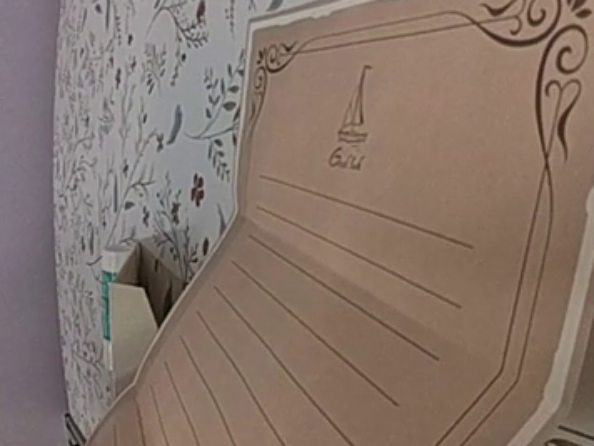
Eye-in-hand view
Question: From pixel [9, 418], how far is pixel [371, 35]? (in cm)
Answer: 82.8

Question: For this image, is the camera closer to pixel [47, 131] or not, when compared with pixel [347, 99]? True or false?
Answer: false

Question: I wonder if pixel [27, 416] is further away from the camera than pixel [207, 72]. True or false?
Answer: true

Question: pixel [9, 418] or pixel [371, 35] nearer to camera
Answer: pixel [371, 35]

Question: Next, the distance between pixel [105, 134] and pixel [347, 99]. (in cm)
Answer: 34.1

Question: How far away does pixel [105, 134] sit from the point where this was shot? (in cm)
Answer: 46.1

Question: How far off is pixel [27, 416] from pixel [207, 72]? (in cm)
Answer: 72.1

